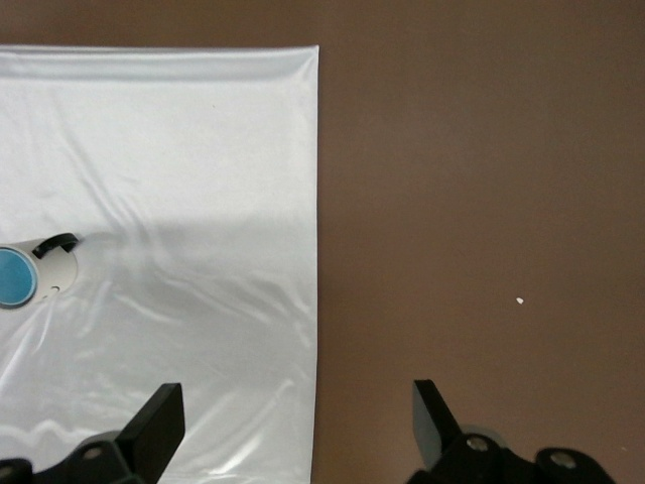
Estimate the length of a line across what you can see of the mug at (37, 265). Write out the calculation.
Real span: about 8.3 cm
Endpoints: (33, 240), (43, 298)
Apparent span = sqrt((43 - 33)^2 + (298 - 240)^2) = 59 px
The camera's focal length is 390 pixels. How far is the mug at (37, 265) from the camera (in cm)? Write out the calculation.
Distance from the camera = focal length * real span / apparent span = 390 * 8.3 / 59 = 54.9 cm
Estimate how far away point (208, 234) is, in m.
0.584
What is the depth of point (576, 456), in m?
0.094
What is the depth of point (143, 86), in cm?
55.1
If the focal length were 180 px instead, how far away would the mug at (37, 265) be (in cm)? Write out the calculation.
Distance from the camera = focal length * real span / apparent span = 180 * 8.3 / 59 = 25.3 cm
